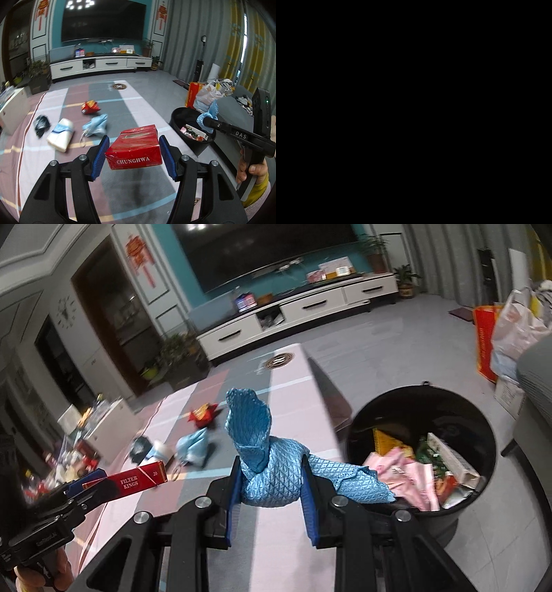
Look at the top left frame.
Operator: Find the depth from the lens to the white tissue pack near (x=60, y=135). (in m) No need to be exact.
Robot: Estimated at 0.24 m.
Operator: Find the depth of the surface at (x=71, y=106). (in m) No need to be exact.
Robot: Estimated at 0.40 m.
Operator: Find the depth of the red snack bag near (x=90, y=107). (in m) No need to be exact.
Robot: Estimated at 0.35 m.
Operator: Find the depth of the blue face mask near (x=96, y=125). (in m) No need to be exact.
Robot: Estimated at 0.28 m.
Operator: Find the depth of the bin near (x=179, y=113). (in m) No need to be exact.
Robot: Estimated at 0.48 m.
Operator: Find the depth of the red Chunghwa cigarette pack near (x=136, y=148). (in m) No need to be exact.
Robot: Estimated at 0.10 m.
